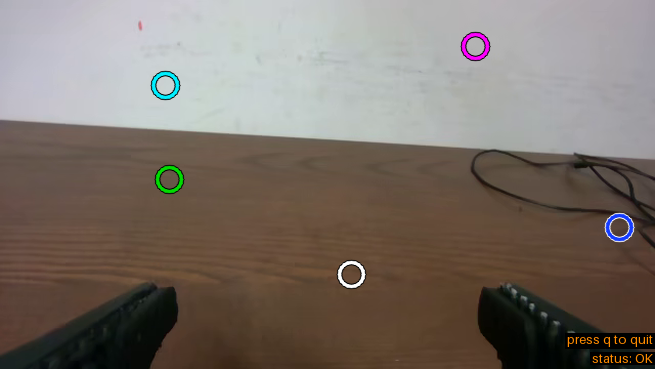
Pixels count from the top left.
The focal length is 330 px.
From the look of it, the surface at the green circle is 44.7 cm from the camera.
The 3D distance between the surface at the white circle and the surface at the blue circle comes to 42.5 cm.
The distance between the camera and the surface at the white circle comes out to 33.9 cm.
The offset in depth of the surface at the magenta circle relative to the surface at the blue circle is 9.3 cm.
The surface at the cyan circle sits 54.4 cm from the camera.
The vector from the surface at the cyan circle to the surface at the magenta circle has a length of 53.0 cm.
